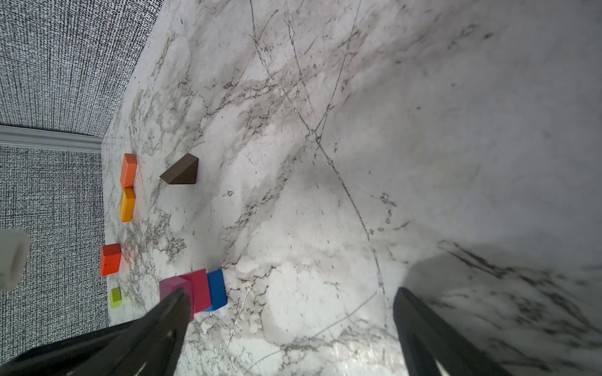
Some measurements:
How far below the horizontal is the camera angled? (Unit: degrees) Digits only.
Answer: 52
